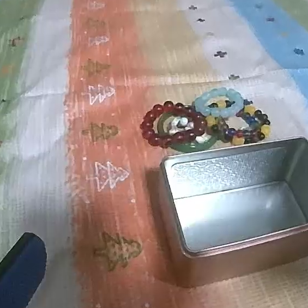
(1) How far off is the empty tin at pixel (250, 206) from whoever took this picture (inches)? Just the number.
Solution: 12.4
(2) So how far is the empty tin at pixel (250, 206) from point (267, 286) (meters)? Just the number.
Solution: 0.082
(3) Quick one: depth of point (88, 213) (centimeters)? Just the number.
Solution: 30.6
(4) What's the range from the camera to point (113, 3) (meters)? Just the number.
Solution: 0.596
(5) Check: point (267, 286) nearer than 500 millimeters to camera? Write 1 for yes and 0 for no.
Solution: 1
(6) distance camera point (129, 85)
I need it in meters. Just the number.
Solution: 0.439
